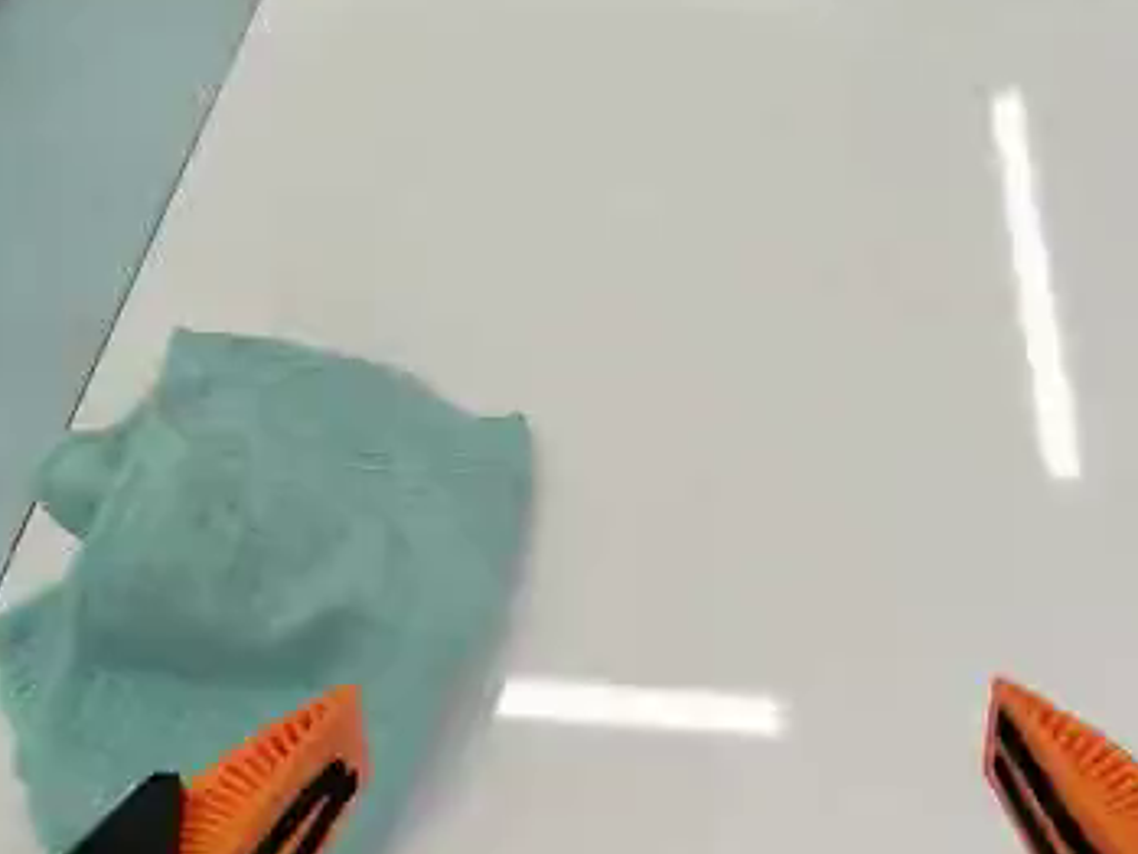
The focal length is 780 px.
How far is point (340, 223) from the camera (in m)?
0.41
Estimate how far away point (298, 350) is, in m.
0.34
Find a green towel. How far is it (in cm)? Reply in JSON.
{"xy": [298, 526], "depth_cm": 27.9}
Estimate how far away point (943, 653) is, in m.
0.30
